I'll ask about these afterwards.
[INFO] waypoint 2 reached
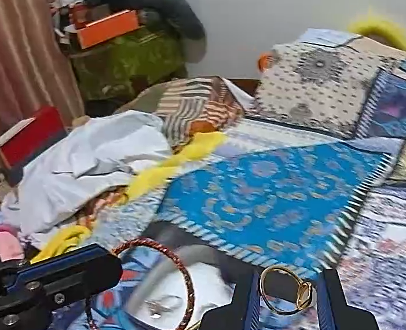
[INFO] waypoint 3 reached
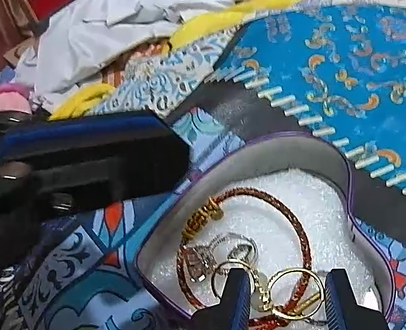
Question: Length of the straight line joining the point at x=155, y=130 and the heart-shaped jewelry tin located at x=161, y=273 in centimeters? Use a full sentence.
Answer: The heart-shaped jewelry tin located at x=161, y=273 lies at a distance from the point at x=155, y=130 of about 6.7 cm.

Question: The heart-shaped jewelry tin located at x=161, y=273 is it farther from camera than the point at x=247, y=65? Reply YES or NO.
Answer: NO.

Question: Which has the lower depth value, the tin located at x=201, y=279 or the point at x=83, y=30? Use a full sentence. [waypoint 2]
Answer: Between the tin located at x=201, y=279 and the point at x=83, y=30, the one more in the foreground is the tin located at x=201, y=279.

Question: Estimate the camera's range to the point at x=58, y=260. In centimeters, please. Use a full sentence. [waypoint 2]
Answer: The z-distance from the camera to the point at x=58, y=260 is 16.6 cm.

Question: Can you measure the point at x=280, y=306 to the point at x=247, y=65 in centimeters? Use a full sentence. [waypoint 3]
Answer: The real-world distance between the point at x=280, y=306 and the point at x=247, y=65 is approximately 15.7 cm.

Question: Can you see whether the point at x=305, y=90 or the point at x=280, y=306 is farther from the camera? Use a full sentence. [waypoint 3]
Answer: Of the point at x=305, y=90 and the point at x=280, y=306, the more remote from the camera is the point at x=305, y=90.

